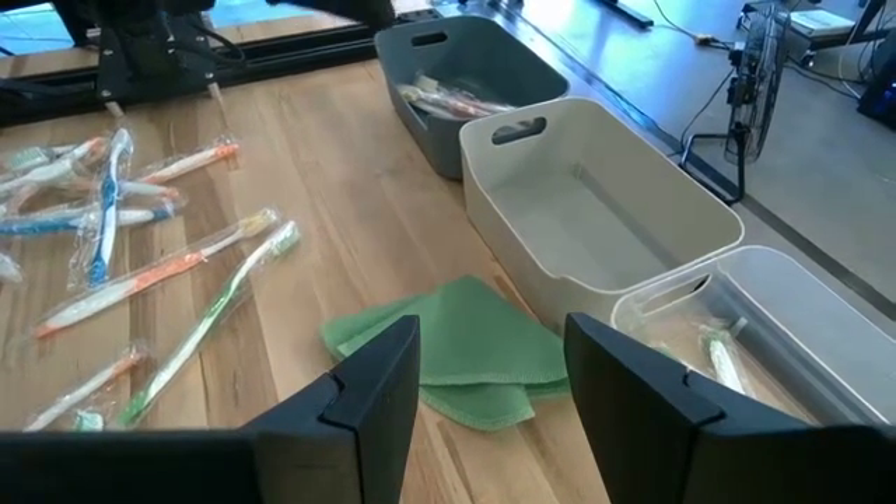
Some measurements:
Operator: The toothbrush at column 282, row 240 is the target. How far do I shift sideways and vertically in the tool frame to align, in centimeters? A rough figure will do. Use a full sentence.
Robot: The gripper should go 16 cm to the left and 7 cm down.
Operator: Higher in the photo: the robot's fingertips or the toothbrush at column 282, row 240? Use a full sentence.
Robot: The toothbrush at column 282, row 240 is higher in the photo.
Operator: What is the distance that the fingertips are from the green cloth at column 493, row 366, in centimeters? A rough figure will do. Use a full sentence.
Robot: Measured at the fingertips, my distance to the green cloth is 19 cm.
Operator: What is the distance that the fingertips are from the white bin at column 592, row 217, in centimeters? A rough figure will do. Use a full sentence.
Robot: Measured at the fingertips, my distance to the white bin at column 592, row 217 is 33 cm.
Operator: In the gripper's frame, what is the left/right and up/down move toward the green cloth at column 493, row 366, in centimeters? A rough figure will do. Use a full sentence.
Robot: It's 1 cm to the right and 12 cm down in the gripper's frame.
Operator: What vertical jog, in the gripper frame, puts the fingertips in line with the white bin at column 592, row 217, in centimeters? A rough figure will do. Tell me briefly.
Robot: You'd move 6 cm down.
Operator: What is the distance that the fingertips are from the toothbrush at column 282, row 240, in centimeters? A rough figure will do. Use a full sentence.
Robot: Measured at the fingertips, my distance to the toothbrush at column 282, row 240 is 31 cm.
